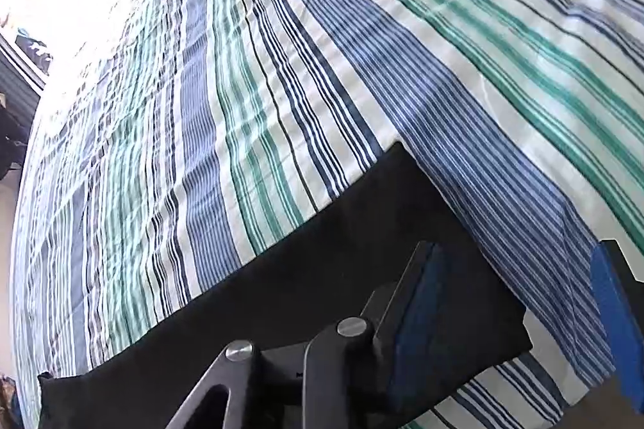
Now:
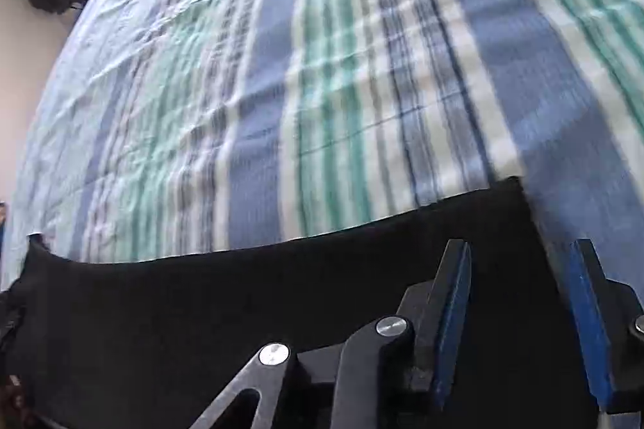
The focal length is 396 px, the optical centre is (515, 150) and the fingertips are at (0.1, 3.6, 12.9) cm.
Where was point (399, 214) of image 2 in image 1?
[322, 210]
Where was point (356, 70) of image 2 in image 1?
[267, 120]
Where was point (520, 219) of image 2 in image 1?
[411, 172]
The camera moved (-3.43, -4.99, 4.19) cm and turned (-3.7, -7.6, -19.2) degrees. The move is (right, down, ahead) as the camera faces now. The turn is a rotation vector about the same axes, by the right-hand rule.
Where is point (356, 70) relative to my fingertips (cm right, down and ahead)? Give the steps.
Same point in image 1: (267, 120)
Lens distortion: too large to triangulate
Depth ≈ 27.8 cm
Right of the camera ≈ -12.0 cm
Down from the camera ≈ -6.1 cm
Offset = (right, down, depth) - fingertips = (-12.0, -6.1, 27.8) - (0.1, 3.6, 12.9) = (-12.1, -9.7, 14.9) cm
Would the fingertips close on that exact spot? no
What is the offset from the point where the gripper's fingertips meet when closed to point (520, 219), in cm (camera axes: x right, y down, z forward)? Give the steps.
Same point in image 1: (411, 172)
Lens distortion: small
With the camera's turn undone = (411, 172) rotated by (3.7, 7.6, 19.2) degrees = (467, 121)
Parallax in y = 121 - 219 = -98 px
Pixels from centre = 121 - 150 = -29 px
Depth = (focal length · move down - pixels from centre · move ahead) / parallax = (396 · (-4.99) - (-29) · 4.19) / (-98) = (-1976.04 - (-121.51)) / (-98) = -1854.53 / (-98) = 18.9 cm
Right of the camera = (x - centre x) · depth / focal length = (520 - 515) · 18.9 / 396 = 0.2 cm
Down from the camera = (y - centre y) · depth / focal length = (219 - 150) · 18.9 / 396 = 3.3 cm
Offset = (right, down, depth) - fingertips = (0.2, 3.3, 18.9) - (0.1, 3.6, 12.9) = (0.1, -0.3, 6.0) cm
Would the fingertips close on that exact spot? no
